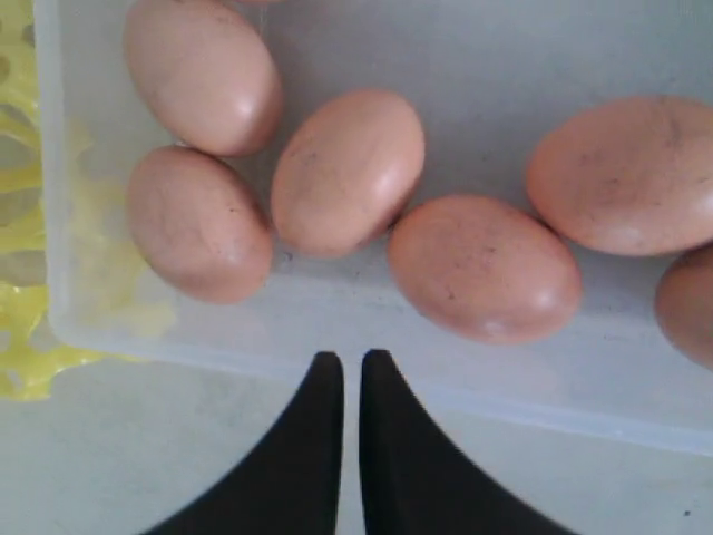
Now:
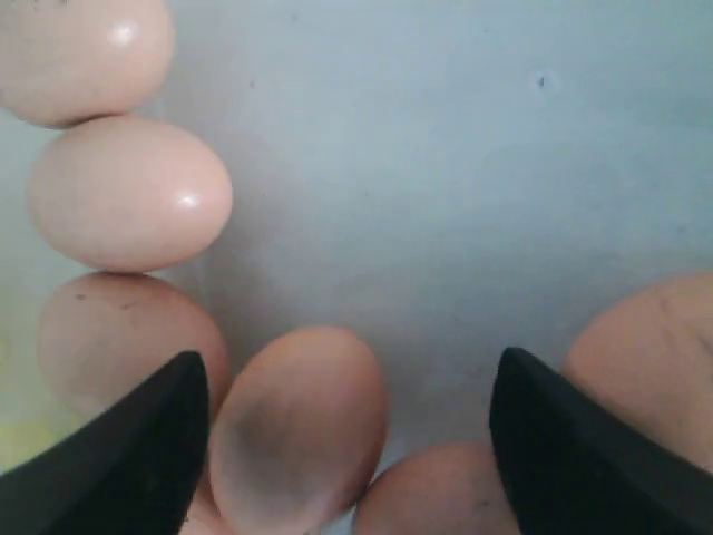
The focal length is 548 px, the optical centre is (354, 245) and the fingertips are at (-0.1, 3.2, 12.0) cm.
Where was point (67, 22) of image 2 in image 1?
out of view
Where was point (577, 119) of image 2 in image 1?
out of view
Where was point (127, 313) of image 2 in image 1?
[220, 27]
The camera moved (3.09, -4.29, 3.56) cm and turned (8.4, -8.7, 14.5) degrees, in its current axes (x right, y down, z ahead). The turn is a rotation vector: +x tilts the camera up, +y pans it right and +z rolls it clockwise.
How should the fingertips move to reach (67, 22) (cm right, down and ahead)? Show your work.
In image 1: out of view, so can't triangulate
Estimated depth ~ 13.5 cm
Right of the camera = (x - centre x) * depth / focal length = (67 - 354) * 13.5 / 548 = -7.1 cm
Down from the camera = (y - centre y) * depth / focal length = (22 - 245) * 13.5 / 548 = -5.5 cm
Offset = (right, down, depth) - fingertips = (-7.1, -5.5, 13.5) - (-0.1, 3.2, 12.0) = (-7.0, -8.7, 1.5) cm
Would the fingertips close on that exact spot? no
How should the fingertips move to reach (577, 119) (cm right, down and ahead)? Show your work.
In image 1: out of view, so can't triangulate
Estimated depth ~ 13.6 cm
Right of the camera = (x - centre x) * depth / focal length = (577 - 354) * 13.6 / 548 = 5.5 cm
Down from the camera = (y - centre y) * depth / focal length = (119 - 245) * 13.6 / 548 = -3.1 cm
Offset = (right, down, depth) - fingertips = (5.5, -3.1, 13.6) - (-0.1, 3.2, 12.0) = (5.6, -6.3, 1.6) cm
Would the fingertips close on that exact spot? no
